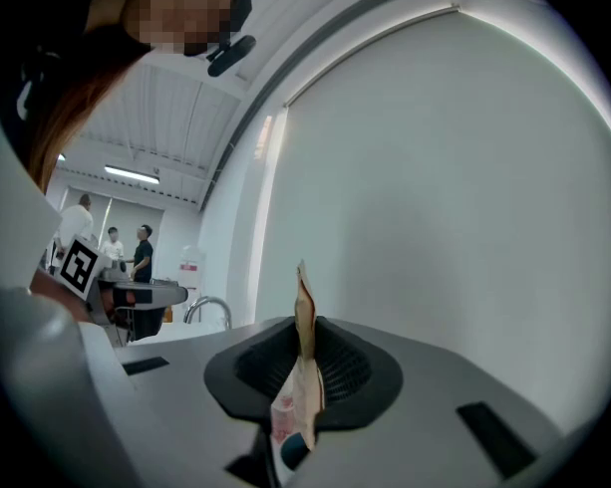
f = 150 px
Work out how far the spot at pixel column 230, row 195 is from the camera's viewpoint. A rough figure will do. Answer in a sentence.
The estimated depth of the spot at pixel column 230, row 195 from the camera is 107 centimetres.

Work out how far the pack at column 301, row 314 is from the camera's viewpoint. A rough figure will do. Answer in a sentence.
The estimated depth of the pack at column 301, row 314 from the camera is 10 centimetres.

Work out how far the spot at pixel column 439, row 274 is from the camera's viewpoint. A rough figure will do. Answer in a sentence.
The estimated depth of the spot at pixel column 439, row 274 from the camera is 27 centimetres.

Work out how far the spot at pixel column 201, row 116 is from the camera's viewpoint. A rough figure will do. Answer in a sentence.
The estimated depth of the spot at pixel column 201, row 116 from the camera is 145 centimetres.

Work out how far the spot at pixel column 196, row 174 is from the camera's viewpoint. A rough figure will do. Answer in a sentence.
The estimated depth of the spot at pixel column 196, row 174 from the camera is 256 centimetres.

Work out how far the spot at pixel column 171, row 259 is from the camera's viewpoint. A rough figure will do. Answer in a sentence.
The estimated depth of the spot at pixel column 171, row 259 from the camera is 350 centimetres.

